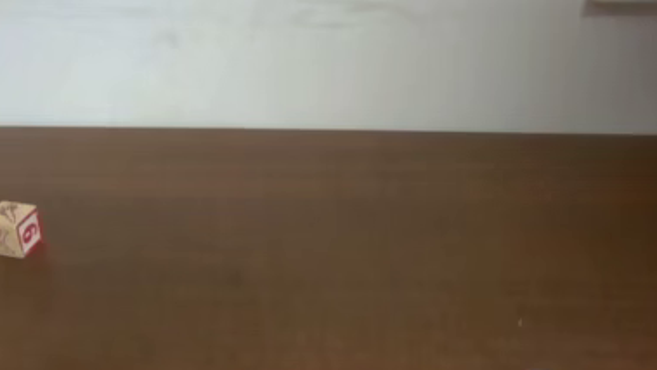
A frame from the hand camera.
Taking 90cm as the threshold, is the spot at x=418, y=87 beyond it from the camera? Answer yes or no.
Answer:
no
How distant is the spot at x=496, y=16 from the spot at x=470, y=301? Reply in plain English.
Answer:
The direct distance between the spot at x=470, y=301 and the spot at x=496, y=16 works out to 32.8cm.
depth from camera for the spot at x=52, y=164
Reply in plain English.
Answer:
The depth of the spot at x=52, y=164 is 52.3cm.
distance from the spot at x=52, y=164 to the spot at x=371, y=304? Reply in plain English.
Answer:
The estimated distance from the spot at x=371, y=304 to the spot at x=52, y=164 is 34.5cm.
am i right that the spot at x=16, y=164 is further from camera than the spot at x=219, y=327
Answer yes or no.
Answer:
yes
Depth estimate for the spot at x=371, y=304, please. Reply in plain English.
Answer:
The spot at x=371, y=304 sits 38.4cm from the camera.
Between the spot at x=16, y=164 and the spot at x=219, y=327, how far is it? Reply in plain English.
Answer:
The 3D distance between the spot at x=219, y=327 and the spot at x=16, y=164 comes to 31.2cm.
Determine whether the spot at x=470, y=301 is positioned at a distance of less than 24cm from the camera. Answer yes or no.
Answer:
no
